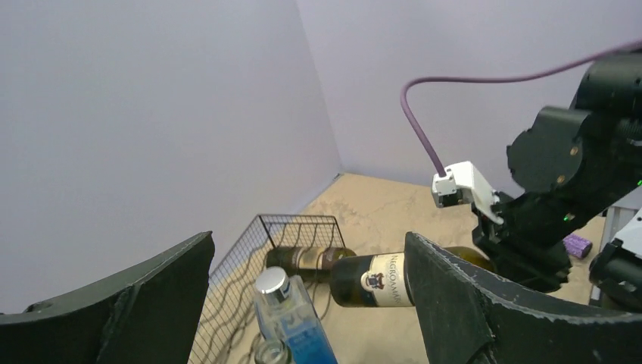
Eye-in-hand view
need to line the fingers up with the wine bottle seen at 369,280, which way, left or right?
=> Right
please estimate depth for the wine bottle seen at 369,280
Use millimetres.
=> Approximately 432 millimeters
